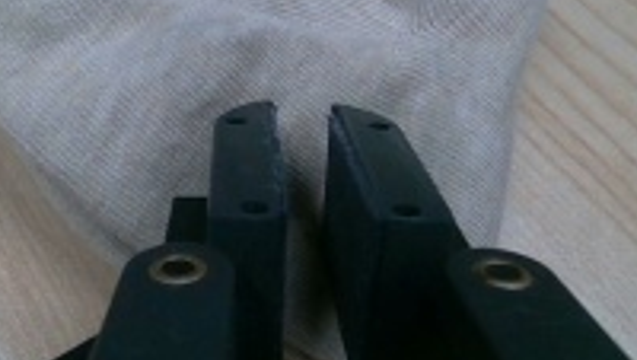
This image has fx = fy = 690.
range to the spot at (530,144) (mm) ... 126
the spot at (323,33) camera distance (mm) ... 113
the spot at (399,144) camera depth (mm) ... 90
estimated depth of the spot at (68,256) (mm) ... 101
